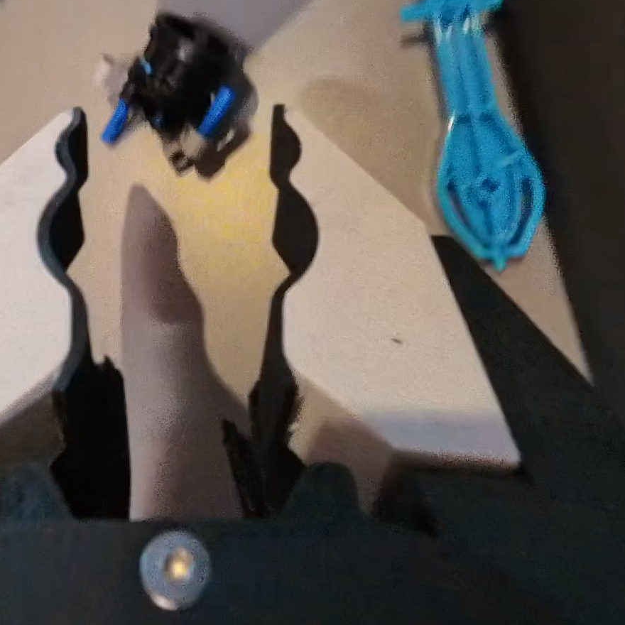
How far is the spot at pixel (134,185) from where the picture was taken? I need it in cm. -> 17.5
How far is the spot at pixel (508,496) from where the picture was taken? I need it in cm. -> 7.0
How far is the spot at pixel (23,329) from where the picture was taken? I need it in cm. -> 7.2
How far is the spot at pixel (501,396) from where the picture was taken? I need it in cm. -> 7.9
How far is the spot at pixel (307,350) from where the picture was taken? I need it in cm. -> 7.8
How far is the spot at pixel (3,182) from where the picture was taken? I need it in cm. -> 9.2
